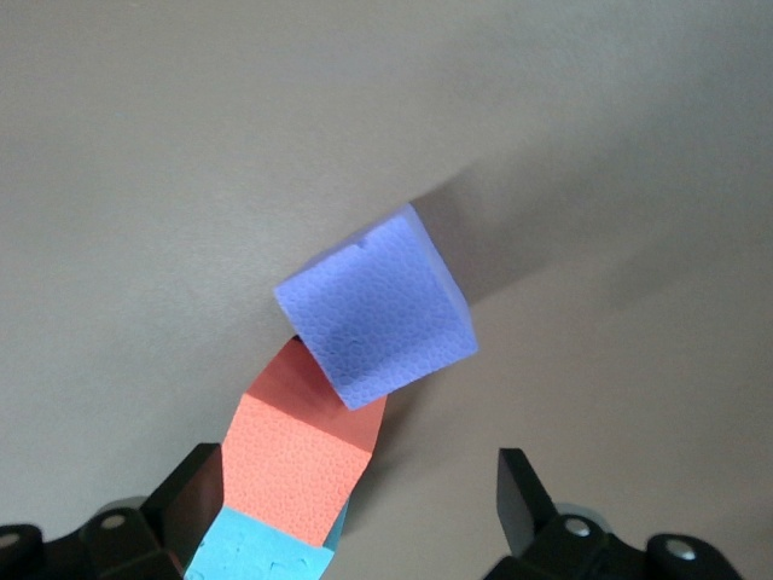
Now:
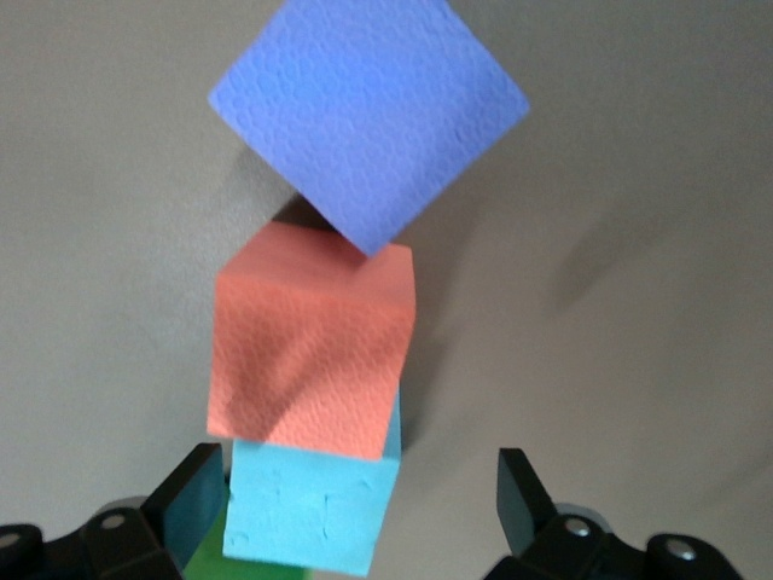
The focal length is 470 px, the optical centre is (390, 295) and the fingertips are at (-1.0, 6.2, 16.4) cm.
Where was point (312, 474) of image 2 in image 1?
[267, 544]
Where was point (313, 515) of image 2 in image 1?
[259, 574]
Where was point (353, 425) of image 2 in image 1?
[307, 518]
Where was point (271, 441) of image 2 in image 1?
[245, 512]
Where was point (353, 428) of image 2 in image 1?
[307, 520]
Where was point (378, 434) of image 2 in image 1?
[323, 529]
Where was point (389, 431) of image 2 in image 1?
[332, 529]
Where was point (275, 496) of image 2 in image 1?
[235, 552]
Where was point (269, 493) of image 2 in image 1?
[231, 549]
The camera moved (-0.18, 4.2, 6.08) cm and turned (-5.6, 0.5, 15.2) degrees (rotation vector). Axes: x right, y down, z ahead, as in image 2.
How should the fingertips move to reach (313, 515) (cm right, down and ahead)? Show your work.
In image 1: (259, 574)
Lens distortion: small, but the point shifts too little to triangulate reliably
Estimated depth ≈ 17.4 cm
Right of the camera = (x − centre x) × depth ÷ focal length = (313 − 390) × 17.4 ÷ 470 = -2.9 cm
Down from the camera = (y − centre y) × depth ÷ focal length = (515 − 295) × 17.4 ÷ 470 = 8.1 cm
From the fingertips = (right, down, depth) − fingertips = (-2.9, 8.1, 17.4) − (-1.0, 6.2, 16.4) = (-1.9, 1.9, 1.0) cm
Is that point where the fingertips would close? no
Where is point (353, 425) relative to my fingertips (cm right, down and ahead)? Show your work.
In image 1: (307, 518)
Lens distortion: small
Corrected for the turn = (307, 518) rotated by (5.6, -0.5, -15.2) degrees = (359, 478)
Disparity in y = 478 − 425 = 53 px
Pixels from centre = 478 − 295 = 183 px
Depth = (focal length × move down − pixels from centre × move ahead) ÷ disparity = (470 × 4.2 − 183 × 6.08) ÷ 53 = (1974 − 1112.64) ÷ 53 = 861.36 ÷ 53 = 16.3 cm
Right of the camera = (x − centre x) × depth ÷ focal length = (353 − 390) × 16.3 ÷ 470 = -1.3 cm
Down from the camera = (y − centre y) × depth ÷ focal length = (425 − 295) × 16.3 ÷ 470 = 4.5 cm
From the fingertips = (right, down, depth) − fingertips = (-1.3, 4.5, 16.3) − (-1.0, 6.2, 16.4) = (-0.3, -1.7, -0.1) cm
Is that point where the fingertips would close? maybe
